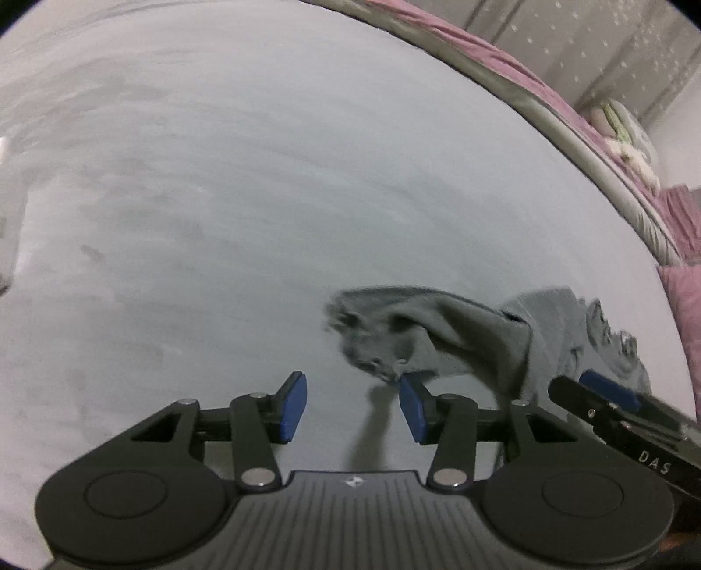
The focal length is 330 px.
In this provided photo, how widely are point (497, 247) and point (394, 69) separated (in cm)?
40.8

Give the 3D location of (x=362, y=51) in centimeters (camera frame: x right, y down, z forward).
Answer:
(1.5, -47.1, 47.3)

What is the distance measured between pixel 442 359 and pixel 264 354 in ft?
0.366

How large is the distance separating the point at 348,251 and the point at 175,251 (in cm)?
11.3

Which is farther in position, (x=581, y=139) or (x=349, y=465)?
(x=581, y=139)

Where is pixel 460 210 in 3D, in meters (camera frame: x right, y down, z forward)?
(0.106, -0.093, 0.303)

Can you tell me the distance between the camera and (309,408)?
0.160m

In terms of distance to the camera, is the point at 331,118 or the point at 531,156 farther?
the point at 531,156

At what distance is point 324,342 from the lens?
181 mm

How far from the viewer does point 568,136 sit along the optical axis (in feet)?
2.130

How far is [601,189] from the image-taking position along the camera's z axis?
0.686m

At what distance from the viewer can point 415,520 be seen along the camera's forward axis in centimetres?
4.9

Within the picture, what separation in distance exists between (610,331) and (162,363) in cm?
45.3

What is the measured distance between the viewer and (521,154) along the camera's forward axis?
49.6 cm

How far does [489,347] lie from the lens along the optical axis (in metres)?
0.199

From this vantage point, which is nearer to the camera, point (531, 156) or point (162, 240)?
point (162, 240)

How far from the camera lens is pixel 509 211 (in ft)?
1.155

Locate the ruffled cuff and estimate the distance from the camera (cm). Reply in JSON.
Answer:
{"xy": [373, 337], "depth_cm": 18.8}
